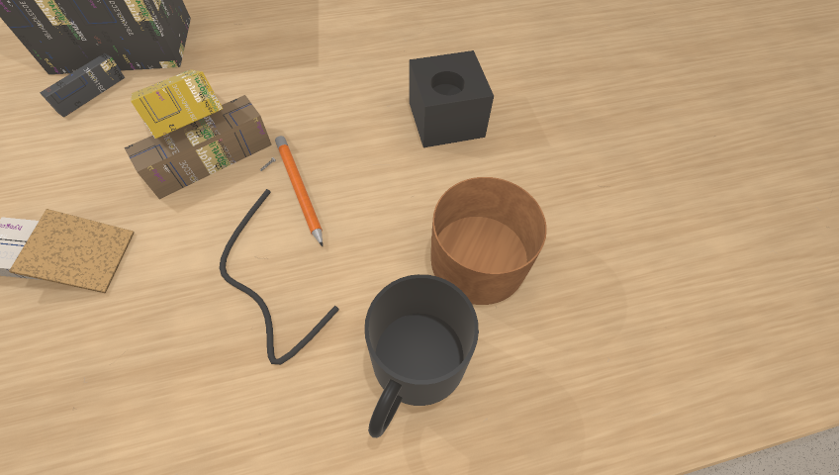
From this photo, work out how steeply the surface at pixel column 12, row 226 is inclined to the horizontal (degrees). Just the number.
0
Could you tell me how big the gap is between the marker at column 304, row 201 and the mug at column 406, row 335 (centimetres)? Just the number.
9.9
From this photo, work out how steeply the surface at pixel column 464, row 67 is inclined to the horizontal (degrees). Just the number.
0
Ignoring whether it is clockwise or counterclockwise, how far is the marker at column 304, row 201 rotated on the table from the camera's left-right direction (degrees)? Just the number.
66
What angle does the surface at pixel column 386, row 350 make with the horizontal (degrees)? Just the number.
0
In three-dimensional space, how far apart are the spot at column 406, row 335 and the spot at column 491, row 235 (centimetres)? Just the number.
13.1
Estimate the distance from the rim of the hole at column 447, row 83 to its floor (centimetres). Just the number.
1.7
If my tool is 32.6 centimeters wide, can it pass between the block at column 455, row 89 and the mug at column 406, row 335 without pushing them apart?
No.
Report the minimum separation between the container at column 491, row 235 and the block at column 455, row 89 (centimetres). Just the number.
10.1
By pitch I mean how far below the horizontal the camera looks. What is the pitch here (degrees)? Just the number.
60
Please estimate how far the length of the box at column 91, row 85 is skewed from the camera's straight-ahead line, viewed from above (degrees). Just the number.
34
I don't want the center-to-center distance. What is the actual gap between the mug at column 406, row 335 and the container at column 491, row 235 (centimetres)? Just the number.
2.2
